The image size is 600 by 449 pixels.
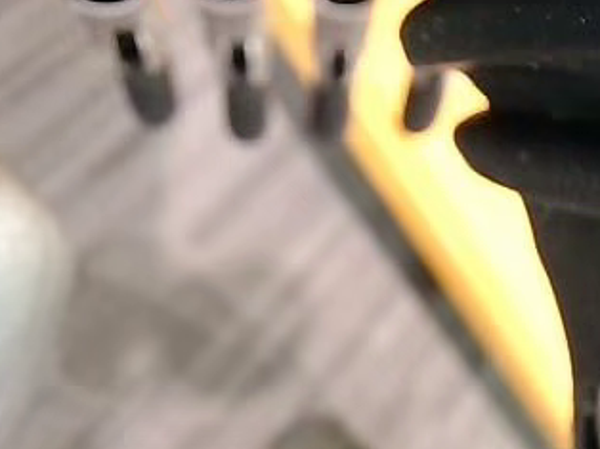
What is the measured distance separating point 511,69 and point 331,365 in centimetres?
65.3

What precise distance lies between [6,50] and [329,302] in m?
0.432

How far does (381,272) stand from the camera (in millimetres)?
732

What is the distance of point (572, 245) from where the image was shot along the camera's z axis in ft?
0.266

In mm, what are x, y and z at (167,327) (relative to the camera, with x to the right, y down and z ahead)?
(-140, 108, 597)

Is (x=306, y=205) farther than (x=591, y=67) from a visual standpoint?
Yes

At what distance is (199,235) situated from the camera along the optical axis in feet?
2.013

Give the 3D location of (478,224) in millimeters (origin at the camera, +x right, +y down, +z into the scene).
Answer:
(167, 0, 555)

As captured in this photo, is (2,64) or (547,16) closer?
(547,16)

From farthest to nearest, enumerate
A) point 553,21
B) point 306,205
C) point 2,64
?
1. point 306,205
2. point 2,64
3. point 553,21

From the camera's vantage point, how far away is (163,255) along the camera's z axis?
1.948 ft

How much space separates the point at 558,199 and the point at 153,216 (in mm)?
547

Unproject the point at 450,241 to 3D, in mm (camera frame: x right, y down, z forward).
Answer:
(141, 16, 557)

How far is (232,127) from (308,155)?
52.2 centimetres

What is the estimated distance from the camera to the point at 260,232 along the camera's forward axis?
64.9 centimetres

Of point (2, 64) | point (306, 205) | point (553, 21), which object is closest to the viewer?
point (553, 21)

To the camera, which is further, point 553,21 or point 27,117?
point 27,117

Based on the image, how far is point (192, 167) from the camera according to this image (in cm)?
60.9

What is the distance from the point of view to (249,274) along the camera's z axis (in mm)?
643

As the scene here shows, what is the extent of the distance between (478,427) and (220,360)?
41.8cm

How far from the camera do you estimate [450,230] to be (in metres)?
0.552

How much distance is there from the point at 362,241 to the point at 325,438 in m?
0.245

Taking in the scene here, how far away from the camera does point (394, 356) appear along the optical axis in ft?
2.449
